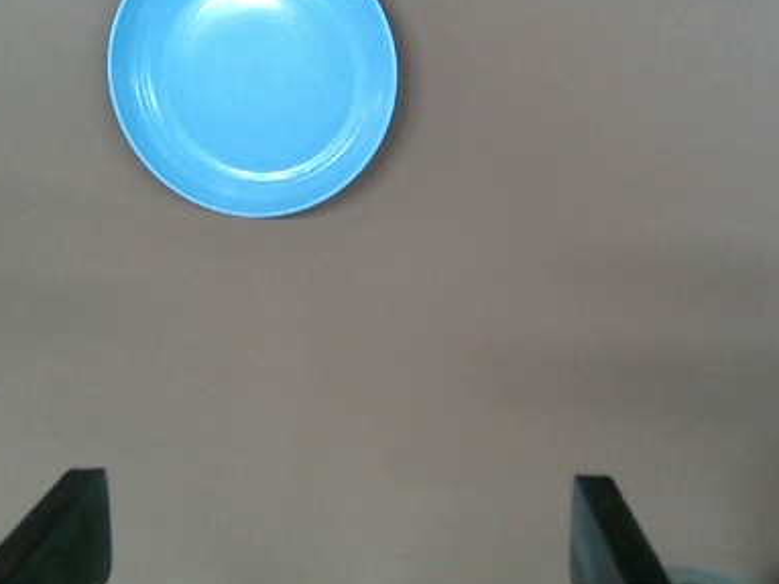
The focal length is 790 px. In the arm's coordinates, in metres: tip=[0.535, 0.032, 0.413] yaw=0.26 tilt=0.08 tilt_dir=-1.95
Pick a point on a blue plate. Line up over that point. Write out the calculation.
Blue plate: at (253, 45)
Going straight down, the gripper lands at: (404, 188)
Gap right in the picture ≈ -0.104 m
Gap up in the picture ≈ 0.102 m
Picture right, in the arm's axes = (cos(yaw), sin(yaw)) = (cos(0.26), sin(0.26)) = (0.966, 0.257)
Picture up, in the arm's axes = (-sin(yaw), cos(yaw)) = (-0.257, 0.966)
Move = gap right · picture right + gap up · picture up = -0.104 · (0.966, 0.257) + 0.102 · (-0.257, 0.966) = (-0.127, 0.072) m
Goal = tip + move = (0.535, 0.032) + (-0.127, 0.072) = (0.408, 0.104) m
Length of the move = √((-0.127)² + 0.072²) = 0.146 m
Already lined up (within 0.02 m)? 0.146 ≥ 0.02, so no
